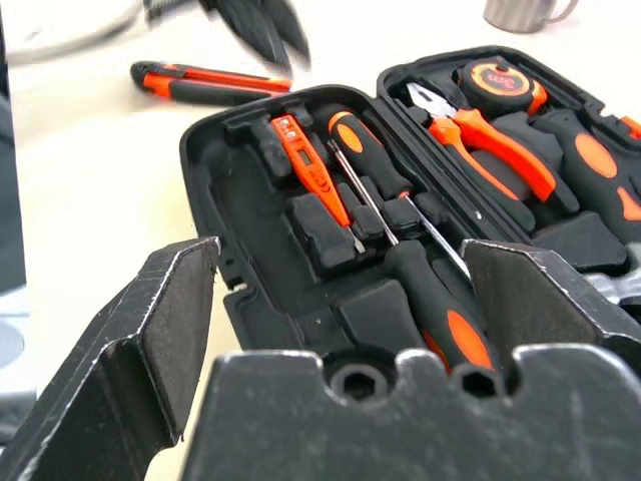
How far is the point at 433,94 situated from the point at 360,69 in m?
0.096

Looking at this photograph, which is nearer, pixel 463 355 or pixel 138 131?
pixel 463 355

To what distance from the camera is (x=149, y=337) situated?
60 millimetres

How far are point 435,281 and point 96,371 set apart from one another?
17.2 centimetres

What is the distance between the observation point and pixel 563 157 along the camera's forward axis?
0.254 meters

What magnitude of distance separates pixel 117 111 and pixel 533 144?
316 millimetres

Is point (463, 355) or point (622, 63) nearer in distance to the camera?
point (463, 355)

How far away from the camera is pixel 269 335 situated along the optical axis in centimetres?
18.5

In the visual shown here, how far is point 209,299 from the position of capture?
0.309 feet

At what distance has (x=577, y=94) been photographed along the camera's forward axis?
11.43 inches

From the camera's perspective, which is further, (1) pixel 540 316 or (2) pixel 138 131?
(2) pixel 138 131

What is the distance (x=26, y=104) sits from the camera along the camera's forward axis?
12.96 inches

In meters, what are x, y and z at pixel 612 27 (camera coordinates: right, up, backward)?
(0.314, 0.223, -0.424)

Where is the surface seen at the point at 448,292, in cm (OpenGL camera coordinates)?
(6.6, -2.8, -20.0)

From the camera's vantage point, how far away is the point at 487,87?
0.293m

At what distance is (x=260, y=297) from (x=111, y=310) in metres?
0.134

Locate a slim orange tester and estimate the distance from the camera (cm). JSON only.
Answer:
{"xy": [305, 164], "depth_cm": 25.4}

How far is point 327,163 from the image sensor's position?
0.265 meters
